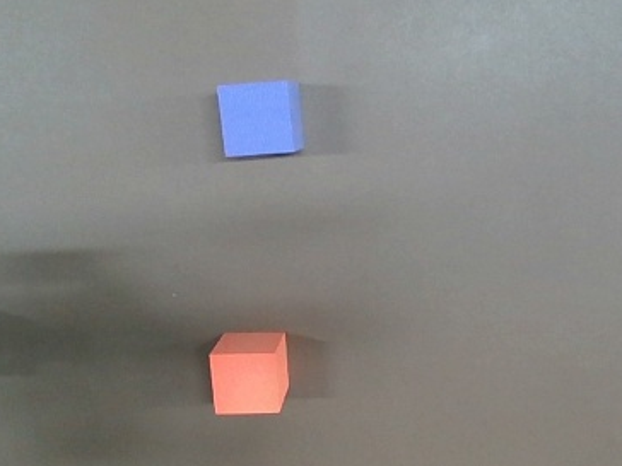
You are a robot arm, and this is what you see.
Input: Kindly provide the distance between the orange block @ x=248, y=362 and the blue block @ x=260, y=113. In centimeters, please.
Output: 22.8 cm
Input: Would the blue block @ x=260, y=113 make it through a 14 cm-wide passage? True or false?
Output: True
